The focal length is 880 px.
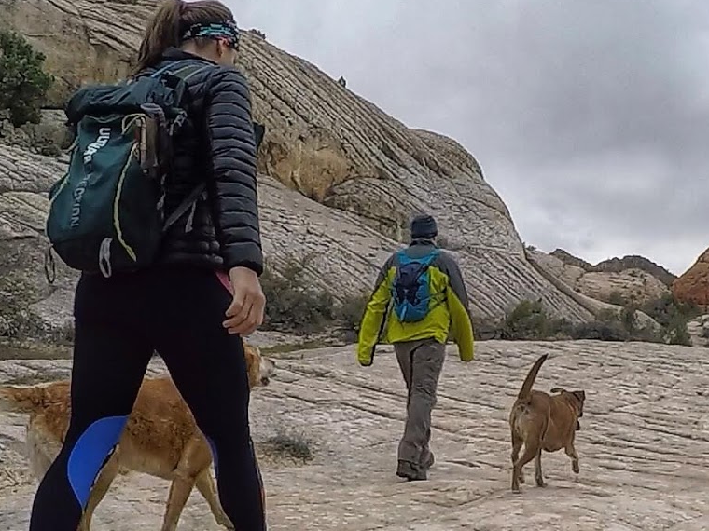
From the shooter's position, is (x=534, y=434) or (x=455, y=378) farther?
(x=455, y=378)

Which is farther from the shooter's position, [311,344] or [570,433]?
[311,344]

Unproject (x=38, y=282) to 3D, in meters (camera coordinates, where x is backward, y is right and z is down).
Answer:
(-19.23, -6.56, 0.43)

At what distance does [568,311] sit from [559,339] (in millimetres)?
14917

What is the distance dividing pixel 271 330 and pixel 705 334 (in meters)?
15.2

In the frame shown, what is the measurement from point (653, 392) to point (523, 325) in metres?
12.1

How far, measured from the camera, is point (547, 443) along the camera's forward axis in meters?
6.32

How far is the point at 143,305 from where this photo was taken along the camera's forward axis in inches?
110

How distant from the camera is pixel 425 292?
664 cm

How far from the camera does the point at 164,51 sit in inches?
126

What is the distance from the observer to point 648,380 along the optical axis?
12715mm

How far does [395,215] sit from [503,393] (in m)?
29.0

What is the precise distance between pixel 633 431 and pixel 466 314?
3.72 m

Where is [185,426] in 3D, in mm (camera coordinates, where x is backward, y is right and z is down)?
(-3938, -746, 719)

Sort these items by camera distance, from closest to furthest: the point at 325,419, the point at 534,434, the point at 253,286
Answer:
the point at 253,286, the point at 534,434, the point at 325,419

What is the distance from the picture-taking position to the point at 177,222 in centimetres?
279

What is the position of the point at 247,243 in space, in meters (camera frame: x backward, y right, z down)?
(-2.75, -0.32, -0.06)

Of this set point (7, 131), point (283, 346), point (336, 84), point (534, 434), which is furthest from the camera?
point (336, 84)

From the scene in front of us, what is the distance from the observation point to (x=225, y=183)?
2.77 m

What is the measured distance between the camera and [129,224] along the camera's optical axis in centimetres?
266

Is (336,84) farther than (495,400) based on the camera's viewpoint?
Yes

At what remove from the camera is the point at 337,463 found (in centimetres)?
722

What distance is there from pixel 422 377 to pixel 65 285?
47.8ft
